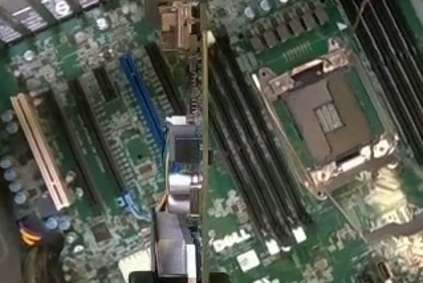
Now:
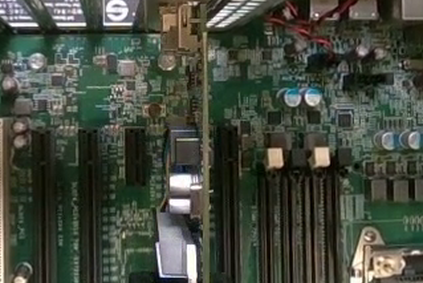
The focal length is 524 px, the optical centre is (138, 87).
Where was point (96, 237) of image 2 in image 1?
[103, 140]
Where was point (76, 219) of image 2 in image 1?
[88, 135]
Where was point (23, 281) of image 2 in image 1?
[71, 178]
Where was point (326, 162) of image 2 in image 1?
[213, 39]
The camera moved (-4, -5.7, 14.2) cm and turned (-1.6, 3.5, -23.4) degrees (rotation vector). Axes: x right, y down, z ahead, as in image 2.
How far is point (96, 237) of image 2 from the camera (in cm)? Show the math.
Same point in image 1: (103, 140)
Lens distortion: small
With the camera's turn undone = (103, 140) rotated by (1.6, -3.5, 23.4) degrees = (56, 101)
Shift in y = 101 − 237 = -136 px
Pixels from centre = 101 − 87 = 14 px
Depth = (focal length × move down − pixels from centre × move ahead) ÷ shift = (524 × (-5.7) − 14 × 14.2) ÷ (-136) = (-2986.8 − 198.8) ÷ (-136) = -3185.6 ÷ (-136) = 23.4 cm
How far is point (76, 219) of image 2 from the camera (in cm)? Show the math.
Same point in image 1: (88, 135)
Lens distortion: small
With the camera's turn undone = (88, 135) rotated by (1.6, -3.5, 23.4) degrees = (44, 91)
Shift in y = 91 − 219 = -128 px
Pixels from centre = 91 − 87 = 4 px
Depth = (focal length × move down − pixels from centre × move ahead) ÷ shift = (524 × (-5.7) − 4 × 14.2) ÷ (-128) = (-2986.8 − 56.8) ÷ (-128) = -3043.6 ÷ (-128) = 23.8 cm
